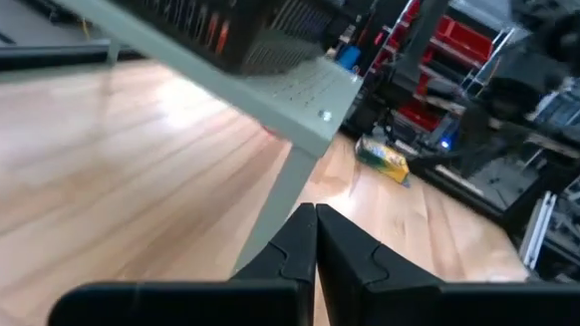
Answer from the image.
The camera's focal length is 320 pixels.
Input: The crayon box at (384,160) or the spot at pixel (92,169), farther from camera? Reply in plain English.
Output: Of the crayon box at (384,160) and the spot at pixel (92,169), the more distant from the viewpoint is the crayon box at (384,160).
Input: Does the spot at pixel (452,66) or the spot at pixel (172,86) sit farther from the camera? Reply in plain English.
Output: Between the spot at pixel (452,66) and the spot at pixel (172,86), the object deeper in the scene is the spot at pixel (452,66).
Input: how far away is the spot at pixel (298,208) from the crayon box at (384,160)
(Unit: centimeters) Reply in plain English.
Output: As the crow flies, the crayon box at (384,160) to the spot at pixel (298,208) is 51.8 cm.
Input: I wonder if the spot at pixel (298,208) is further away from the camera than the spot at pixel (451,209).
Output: No.
